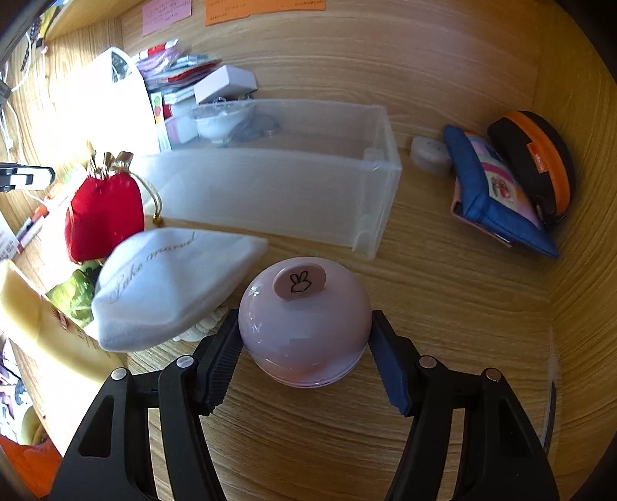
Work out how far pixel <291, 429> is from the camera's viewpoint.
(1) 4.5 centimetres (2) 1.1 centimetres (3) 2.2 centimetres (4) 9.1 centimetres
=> (4)
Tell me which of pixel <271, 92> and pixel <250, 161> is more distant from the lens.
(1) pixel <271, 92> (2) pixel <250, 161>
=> (1)
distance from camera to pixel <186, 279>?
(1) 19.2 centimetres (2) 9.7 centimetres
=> (2)
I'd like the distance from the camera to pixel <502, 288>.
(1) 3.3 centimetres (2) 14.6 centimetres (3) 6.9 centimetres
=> (2)
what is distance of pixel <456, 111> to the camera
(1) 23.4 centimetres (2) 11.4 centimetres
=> (1)
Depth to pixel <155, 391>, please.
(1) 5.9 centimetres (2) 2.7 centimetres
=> (1)
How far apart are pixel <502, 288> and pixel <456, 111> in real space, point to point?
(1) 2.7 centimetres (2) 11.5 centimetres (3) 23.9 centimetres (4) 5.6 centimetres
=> (3)
